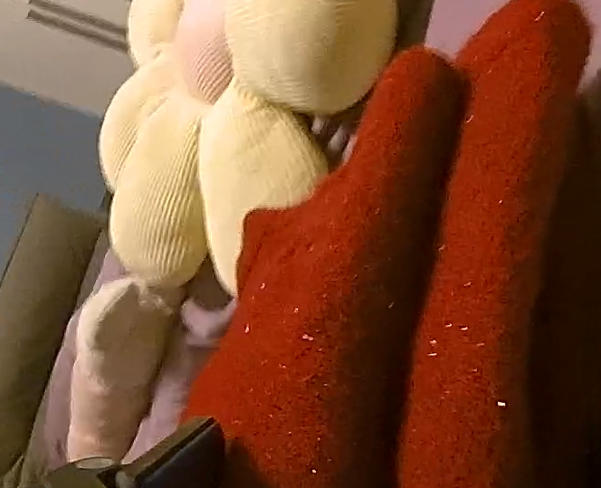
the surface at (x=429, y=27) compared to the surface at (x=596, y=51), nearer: The surface at (x=596, y=51)
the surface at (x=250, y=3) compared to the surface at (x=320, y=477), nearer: The surface at (x=320, y=477)
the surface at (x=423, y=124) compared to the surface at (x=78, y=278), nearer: The surface at (x=423, y=124)
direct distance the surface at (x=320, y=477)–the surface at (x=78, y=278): 1.984 meters
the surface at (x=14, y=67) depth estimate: 2.519 meters
